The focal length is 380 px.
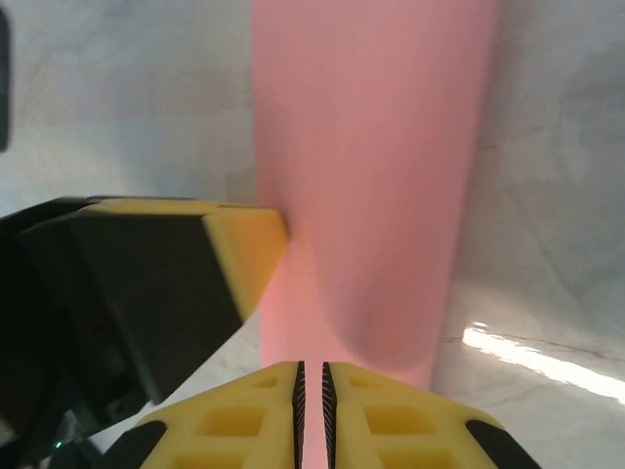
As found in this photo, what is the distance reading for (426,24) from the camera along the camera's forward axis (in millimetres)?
99

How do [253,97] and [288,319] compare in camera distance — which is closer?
[253,97]

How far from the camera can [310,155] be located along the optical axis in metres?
0.133

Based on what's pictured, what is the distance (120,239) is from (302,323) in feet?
0.267

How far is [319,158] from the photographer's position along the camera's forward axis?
0.427 feet

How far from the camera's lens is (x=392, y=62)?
107 millimetres

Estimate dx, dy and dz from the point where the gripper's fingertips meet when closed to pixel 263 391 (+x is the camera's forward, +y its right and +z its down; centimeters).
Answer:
(-1.9, -1.0, -0.5)

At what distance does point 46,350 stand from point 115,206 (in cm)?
4.2

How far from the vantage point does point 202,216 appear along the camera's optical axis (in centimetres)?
11.0

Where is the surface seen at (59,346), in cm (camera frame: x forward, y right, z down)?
(10.4, -6.8, 3.0)

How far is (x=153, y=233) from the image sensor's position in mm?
104

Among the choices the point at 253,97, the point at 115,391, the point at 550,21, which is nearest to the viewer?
the point at 550,21

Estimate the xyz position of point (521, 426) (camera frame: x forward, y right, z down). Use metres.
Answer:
(0.112, 0.063, 0.056)

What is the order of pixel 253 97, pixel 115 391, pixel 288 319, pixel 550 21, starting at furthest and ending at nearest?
pixel 288 319
pixel 253 97
pixel 115 391
pixel 550 21

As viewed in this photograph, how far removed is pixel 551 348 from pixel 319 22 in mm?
114

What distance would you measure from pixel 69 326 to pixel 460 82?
0.403 ft

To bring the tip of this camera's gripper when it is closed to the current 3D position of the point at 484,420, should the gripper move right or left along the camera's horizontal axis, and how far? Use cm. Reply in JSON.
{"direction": "right", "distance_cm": 2.8}

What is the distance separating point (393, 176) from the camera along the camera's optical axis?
116mm

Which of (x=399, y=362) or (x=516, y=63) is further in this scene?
(x=399, y=362)

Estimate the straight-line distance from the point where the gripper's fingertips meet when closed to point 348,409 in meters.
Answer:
0.027

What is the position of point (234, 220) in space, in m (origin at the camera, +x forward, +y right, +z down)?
(0.117, -0.022, -0.005)

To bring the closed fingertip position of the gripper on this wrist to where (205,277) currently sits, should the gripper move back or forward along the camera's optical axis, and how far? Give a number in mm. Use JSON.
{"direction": "forward", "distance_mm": 18}

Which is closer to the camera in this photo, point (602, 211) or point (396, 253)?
point (602, 211)

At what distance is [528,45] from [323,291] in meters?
0.098

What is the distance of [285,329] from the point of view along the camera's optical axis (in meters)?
0.164

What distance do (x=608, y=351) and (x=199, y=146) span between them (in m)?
0.156

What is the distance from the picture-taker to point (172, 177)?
7.23 inches
